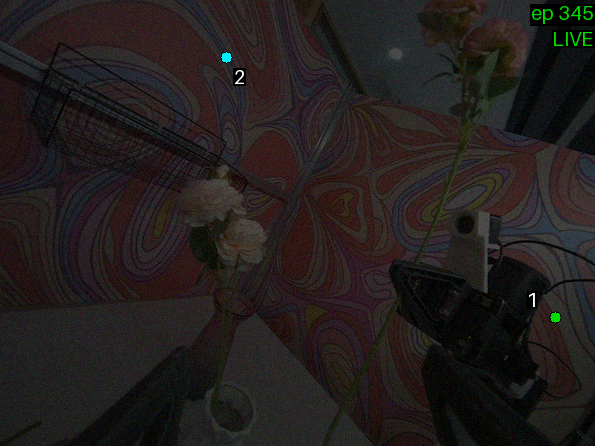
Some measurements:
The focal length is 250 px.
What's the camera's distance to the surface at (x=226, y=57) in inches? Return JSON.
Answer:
{"answer_in": 26.6}
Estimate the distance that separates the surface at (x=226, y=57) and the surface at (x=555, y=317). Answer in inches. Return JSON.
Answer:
{"answer_in": 41.6}
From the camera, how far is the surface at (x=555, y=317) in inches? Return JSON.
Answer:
{"answer_in": 23.7}
